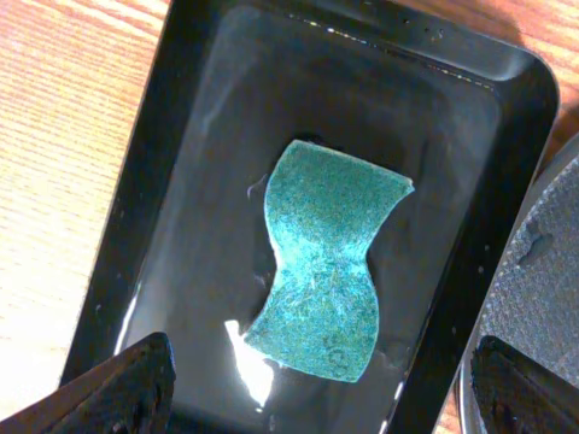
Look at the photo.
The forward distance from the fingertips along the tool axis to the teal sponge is 10.0 centimeters.
